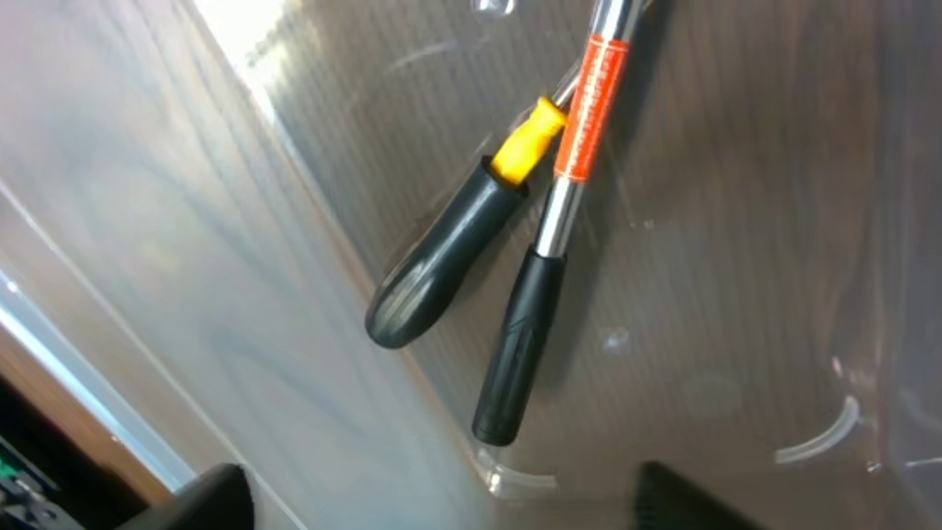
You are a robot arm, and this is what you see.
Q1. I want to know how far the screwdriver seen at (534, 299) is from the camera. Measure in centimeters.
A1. Its depth is about 17.6cm.

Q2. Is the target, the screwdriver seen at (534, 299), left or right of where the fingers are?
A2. For the screwdriver seen at (534, 299), it's right.

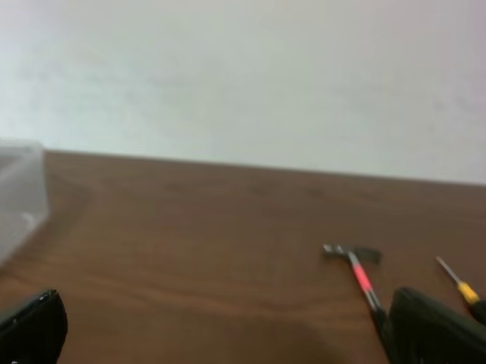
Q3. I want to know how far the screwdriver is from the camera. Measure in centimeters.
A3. Its depth is about 31.9cm.

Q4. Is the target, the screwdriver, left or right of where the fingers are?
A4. For the screwdriver, it's right.

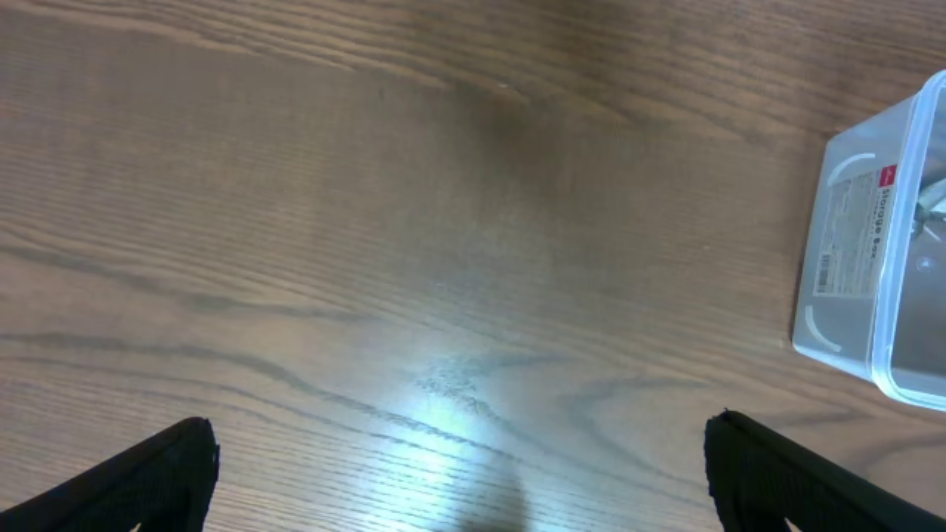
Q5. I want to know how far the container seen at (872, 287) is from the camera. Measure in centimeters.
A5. Its depth is about 26.3cm.

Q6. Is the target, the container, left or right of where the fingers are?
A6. For the container, it's right.

